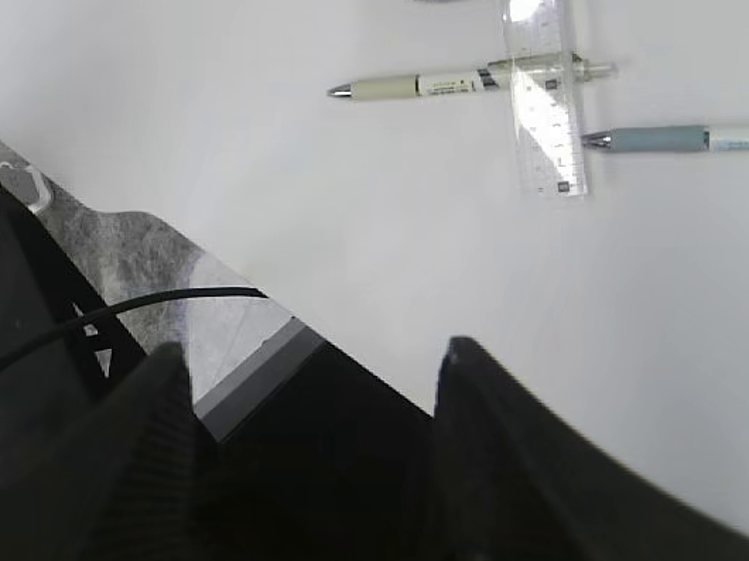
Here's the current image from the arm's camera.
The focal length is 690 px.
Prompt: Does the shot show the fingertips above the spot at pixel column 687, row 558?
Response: yes

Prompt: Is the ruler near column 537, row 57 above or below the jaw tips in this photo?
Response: above

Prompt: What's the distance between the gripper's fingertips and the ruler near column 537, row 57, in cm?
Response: about 27 centimetres

